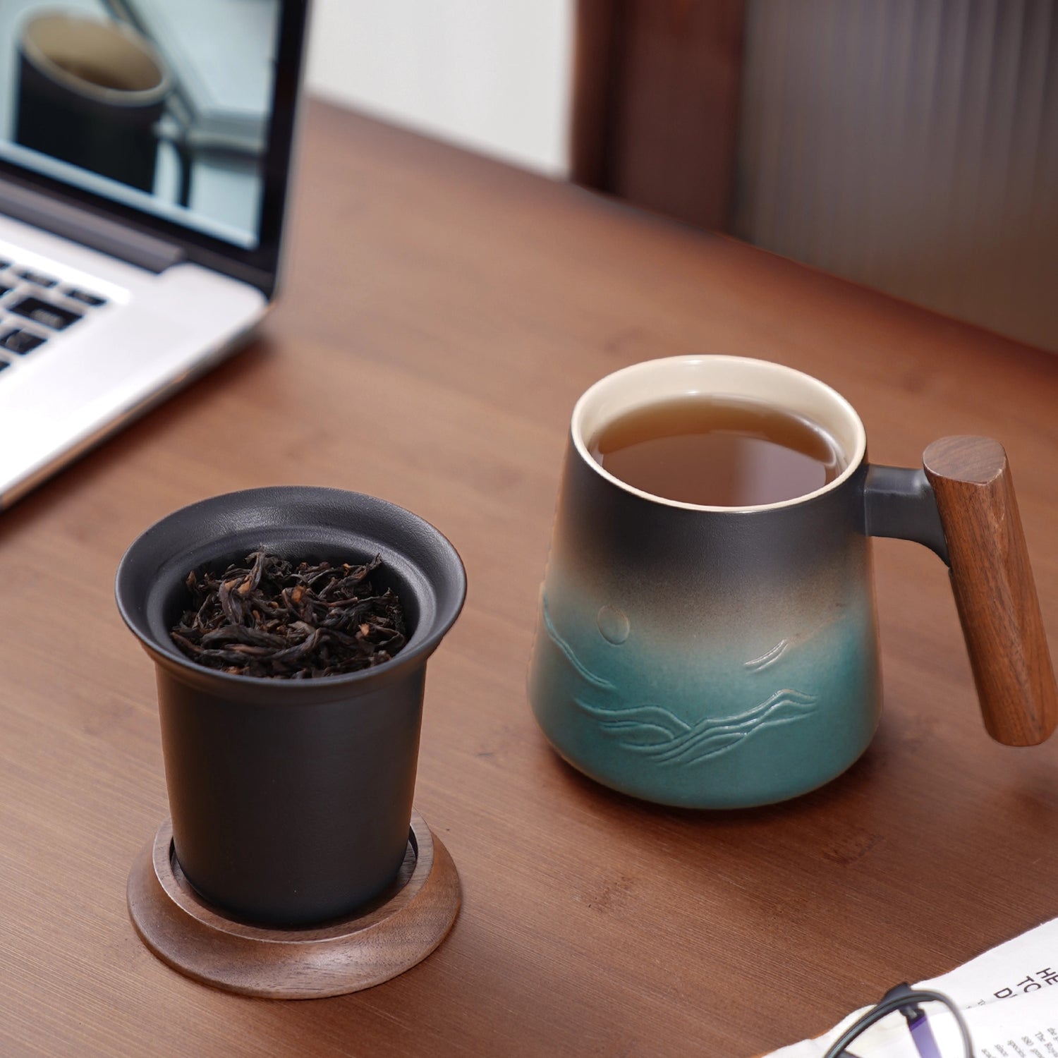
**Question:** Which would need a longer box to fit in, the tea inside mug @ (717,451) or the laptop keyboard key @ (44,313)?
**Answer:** the tea inside mug

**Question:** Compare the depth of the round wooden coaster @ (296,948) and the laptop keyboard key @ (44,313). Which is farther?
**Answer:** The more distant is the laptop keyboard key.

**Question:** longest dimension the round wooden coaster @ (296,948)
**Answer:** Roughly 3.5 inches at its longest.

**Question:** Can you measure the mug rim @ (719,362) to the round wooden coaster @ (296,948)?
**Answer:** About 8.5 inches apart.

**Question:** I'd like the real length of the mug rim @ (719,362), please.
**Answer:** Estimated 3.4 inches.

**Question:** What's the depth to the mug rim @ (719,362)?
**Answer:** 25.9 inches.

